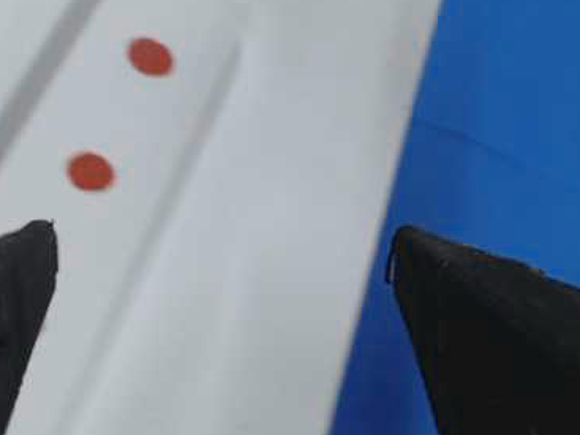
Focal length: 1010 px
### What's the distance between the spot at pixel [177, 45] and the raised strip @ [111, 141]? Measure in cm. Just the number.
5.8

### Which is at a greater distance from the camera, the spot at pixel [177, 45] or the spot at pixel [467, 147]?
spot at pixel [467, 147]

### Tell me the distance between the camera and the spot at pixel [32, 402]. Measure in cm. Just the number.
30.6

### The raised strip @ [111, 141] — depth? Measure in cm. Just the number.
36.6

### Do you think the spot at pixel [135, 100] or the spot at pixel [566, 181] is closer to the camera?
spot at pixel [135, 100]

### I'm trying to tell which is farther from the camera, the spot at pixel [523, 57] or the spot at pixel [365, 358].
spot at pixel [523, 57]

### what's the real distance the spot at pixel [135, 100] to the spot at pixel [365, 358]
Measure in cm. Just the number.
13.2

